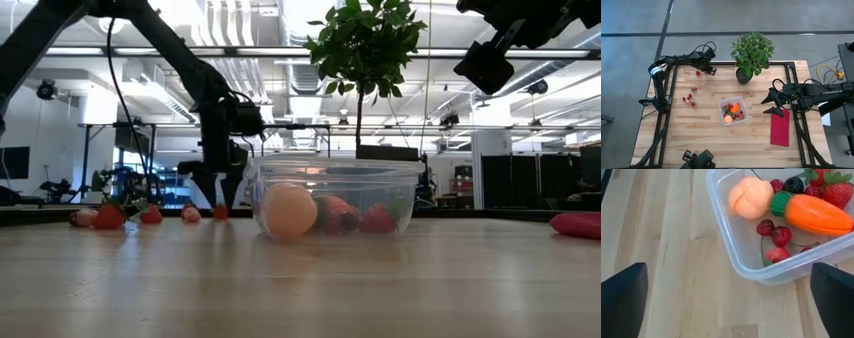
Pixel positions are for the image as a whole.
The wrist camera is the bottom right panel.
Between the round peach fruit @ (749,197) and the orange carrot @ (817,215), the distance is 3.2 in.
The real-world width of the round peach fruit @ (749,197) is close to 2.0 in.
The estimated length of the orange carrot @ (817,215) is 3.6 in.
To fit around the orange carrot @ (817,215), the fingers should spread 1.4 in.
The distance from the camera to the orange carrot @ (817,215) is 11.7 in.
